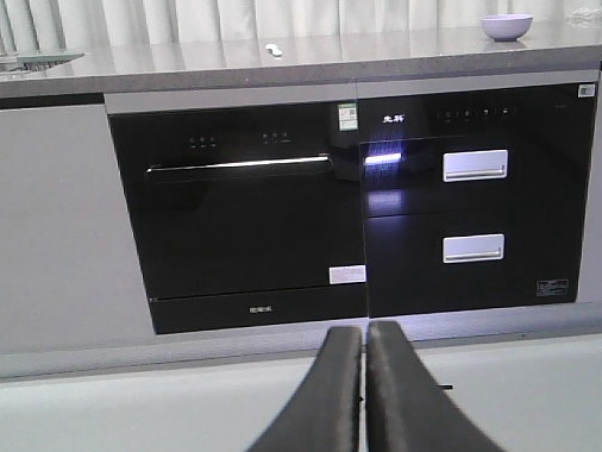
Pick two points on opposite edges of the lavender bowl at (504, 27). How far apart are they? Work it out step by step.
Actual size ≈ 11.7 cm
Endpoints: (482, 27), (530, 27)
Size in the image = 530 - 482 = 48 px
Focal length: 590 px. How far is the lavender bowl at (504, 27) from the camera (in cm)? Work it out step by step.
Distance = focal length * actual size / size in the image = 590 * 11.7 / 48 = 143.8 cm
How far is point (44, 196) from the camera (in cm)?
143.3
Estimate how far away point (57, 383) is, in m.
1.614
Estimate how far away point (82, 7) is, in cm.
191.3
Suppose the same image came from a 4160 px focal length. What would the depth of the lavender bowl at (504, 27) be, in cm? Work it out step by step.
Distance = focal length * actual size / size in the image = 4160 * 11.7 / 48 = 1014.0 cm
